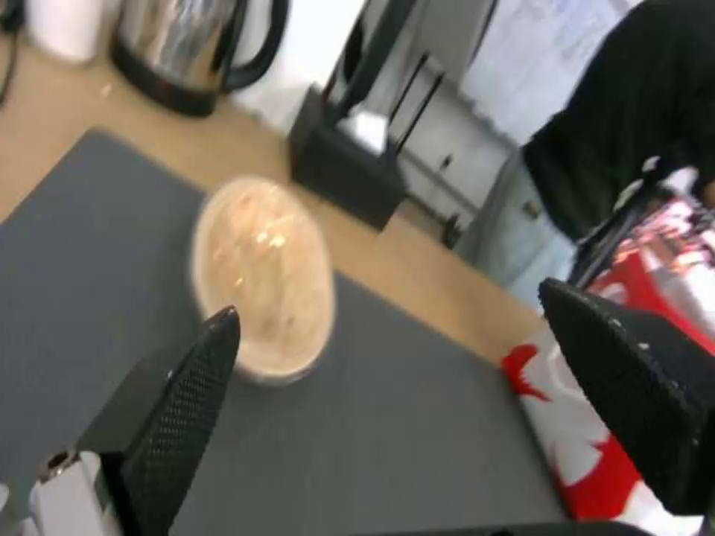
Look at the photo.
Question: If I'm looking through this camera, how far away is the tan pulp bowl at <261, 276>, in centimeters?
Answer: ~40.9 centimeters

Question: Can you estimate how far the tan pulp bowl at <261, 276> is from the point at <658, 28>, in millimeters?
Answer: ~1190 millimeters

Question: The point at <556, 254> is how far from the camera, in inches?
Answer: ~47.3 inches

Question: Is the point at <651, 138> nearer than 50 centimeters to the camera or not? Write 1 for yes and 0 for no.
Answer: 0

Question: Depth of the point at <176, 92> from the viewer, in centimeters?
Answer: ~50.4 centimeters

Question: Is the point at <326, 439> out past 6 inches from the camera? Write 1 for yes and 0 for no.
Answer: 1

